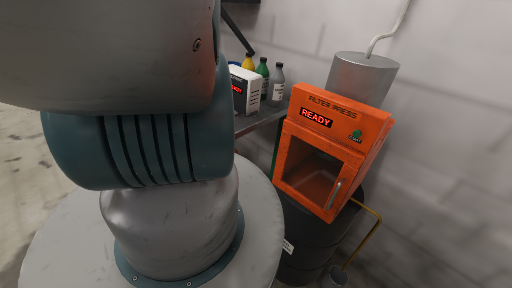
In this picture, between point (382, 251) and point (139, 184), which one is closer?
point (139, 184)

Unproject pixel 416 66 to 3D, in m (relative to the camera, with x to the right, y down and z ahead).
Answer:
(0.608, -0.294, 0.778)

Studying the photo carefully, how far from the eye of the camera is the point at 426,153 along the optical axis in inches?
34.03

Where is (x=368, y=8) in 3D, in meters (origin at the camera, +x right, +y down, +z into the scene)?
(0.444, -0.534, 0.810)

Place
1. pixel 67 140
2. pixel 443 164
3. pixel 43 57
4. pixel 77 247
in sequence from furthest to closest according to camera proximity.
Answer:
pixel 443 164 → pixel 77 247 → pixel 67 140 → pixel 43 57

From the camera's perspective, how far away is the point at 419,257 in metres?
1.06

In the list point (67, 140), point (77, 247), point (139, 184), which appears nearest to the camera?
point (67, 140)

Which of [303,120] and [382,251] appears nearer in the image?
[303,120]

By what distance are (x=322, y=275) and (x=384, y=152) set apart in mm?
884

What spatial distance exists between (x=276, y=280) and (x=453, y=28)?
1452mm

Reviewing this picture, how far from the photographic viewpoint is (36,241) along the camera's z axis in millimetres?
259

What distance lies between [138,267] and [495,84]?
3.453ft

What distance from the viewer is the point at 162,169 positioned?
15.6 cm

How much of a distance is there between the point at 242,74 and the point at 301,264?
3.300ft

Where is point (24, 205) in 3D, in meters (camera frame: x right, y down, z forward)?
(-1.708, 0.454, 1.515)

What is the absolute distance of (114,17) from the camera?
4.0cm

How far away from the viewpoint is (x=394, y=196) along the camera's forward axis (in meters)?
1.03

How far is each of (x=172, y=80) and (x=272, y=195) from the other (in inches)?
12.24

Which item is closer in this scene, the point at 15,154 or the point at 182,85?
the point at 182,85

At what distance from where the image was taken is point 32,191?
5.302 ft

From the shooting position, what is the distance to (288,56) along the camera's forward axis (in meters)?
1.13

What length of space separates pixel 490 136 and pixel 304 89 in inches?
26.66

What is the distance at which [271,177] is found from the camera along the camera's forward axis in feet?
5.09
